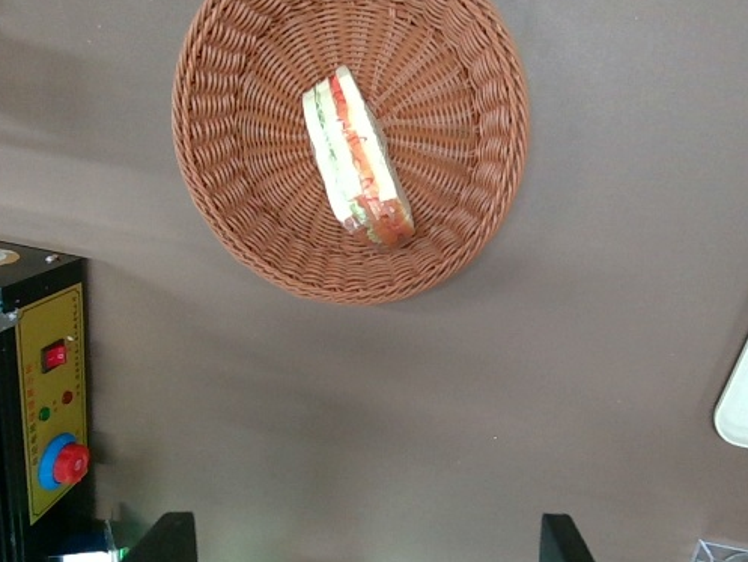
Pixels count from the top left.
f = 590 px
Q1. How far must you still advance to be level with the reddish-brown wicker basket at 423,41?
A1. About 14.6 inches

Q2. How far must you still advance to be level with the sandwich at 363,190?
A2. About 11.1 inches

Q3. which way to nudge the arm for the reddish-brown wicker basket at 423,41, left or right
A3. Right

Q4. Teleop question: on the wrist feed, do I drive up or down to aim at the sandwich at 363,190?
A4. Up

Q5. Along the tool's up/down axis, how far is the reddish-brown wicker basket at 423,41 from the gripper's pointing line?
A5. 9.5 inches up

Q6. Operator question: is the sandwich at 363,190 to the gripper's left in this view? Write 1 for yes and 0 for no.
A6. 1

